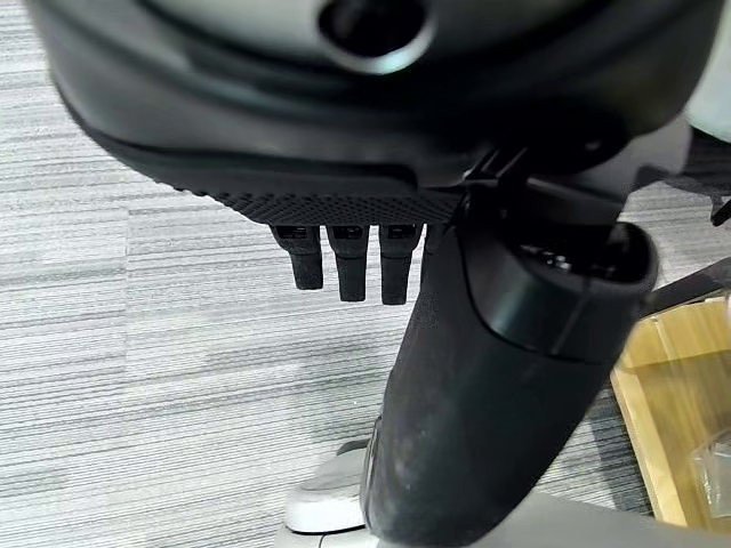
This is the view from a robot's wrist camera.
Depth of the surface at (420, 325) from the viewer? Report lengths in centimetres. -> 6.4 centimetres, roughly.
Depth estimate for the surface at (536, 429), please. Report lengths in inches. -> Close to 2.3 inches.
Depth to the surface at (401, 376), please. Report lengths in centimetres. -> Around 6.9 centimetres.
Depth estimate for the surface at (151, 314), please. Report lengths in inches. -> It's about 20.1 inches away.
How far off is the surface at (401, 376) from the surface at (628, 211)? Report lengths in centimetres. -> Close to 80.4 centimetres.
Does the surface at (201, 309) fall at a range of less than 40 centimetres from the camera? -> No
